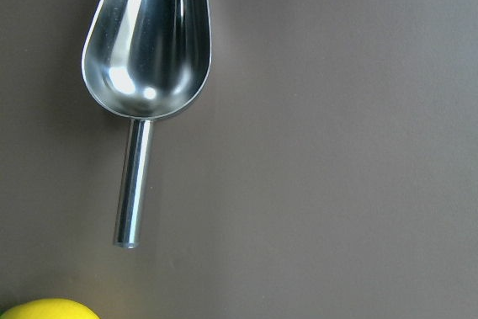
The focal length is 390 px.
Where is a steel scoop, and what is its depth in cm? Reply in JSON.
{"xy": [152, 42], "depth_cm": 31.1}
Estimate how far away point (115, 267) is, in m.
0.339
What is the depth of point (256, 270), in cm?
33.9
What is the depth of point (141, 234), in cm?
33.9
